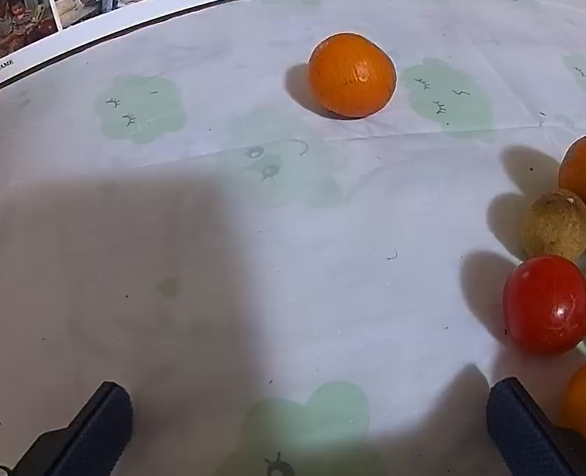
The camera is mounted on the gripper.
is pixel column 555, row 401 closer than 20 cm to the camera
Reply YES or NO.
YES
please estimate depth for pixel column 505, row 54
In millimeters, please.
229 mm
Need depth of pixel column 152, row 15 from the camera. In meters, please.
0.268 m
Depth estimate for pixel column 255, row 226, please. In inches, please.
5.9 in
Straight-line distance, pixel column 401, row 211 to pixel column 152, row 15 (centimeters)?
23.3 cm
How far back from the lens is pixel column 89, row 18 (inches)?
9.8 in
